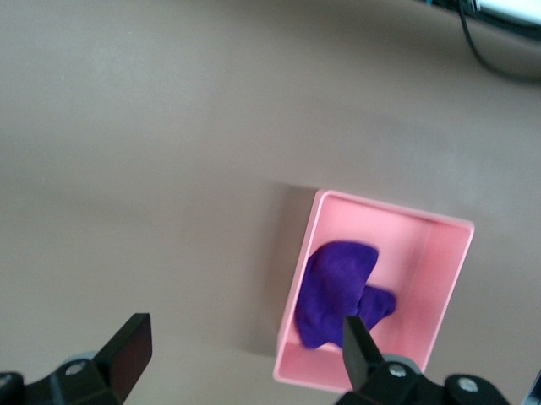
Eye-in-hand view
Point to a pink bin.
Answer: [292, 295]
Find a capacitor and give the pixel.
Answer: This photo doesn't show any capacitor.
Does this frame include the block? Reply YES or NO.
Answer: NO.
